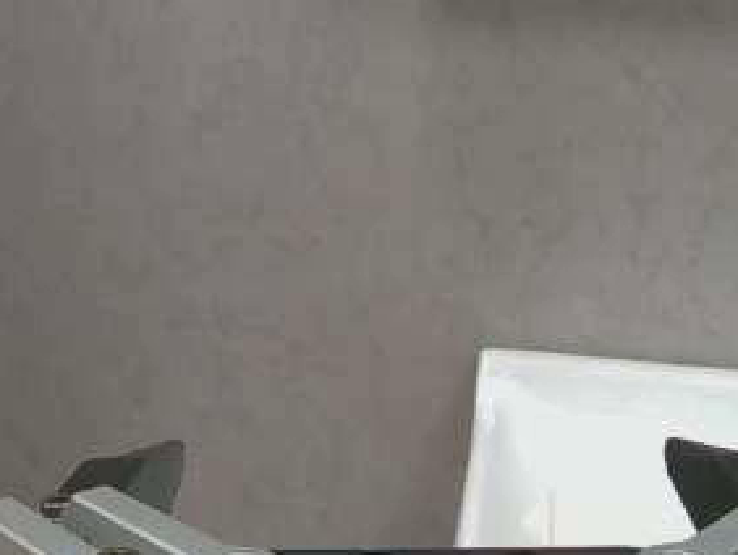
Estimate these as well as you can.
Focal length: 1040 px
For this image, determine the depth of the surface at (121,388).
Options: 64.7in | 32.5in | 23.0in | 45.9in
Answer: 32.5in
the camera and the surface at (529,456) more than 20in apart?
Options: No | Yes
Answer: Yes
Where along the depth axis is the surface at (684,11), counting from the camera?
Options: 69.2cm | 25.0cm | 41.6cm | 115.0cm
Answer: 69.2cm
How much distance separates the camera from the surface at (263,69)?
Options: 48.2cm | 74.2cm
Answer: 74.2cm
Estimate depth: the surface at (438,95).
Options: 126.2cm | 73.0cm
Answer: 73.0cm
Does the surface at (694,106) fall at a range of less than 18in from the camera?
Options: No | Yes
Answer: No
